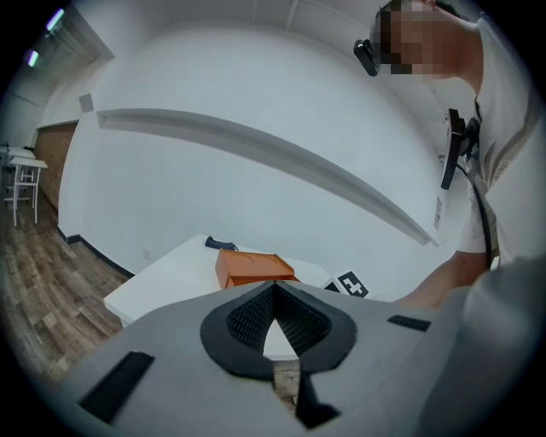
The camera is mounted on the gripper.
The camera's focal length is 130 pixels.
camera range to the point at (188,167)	825mm.
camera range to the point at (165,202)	819mm.
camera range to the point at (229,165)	879mm.
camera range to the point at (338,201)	1065mm.
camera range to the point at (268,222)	977mm.
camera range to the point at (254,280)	354mm.
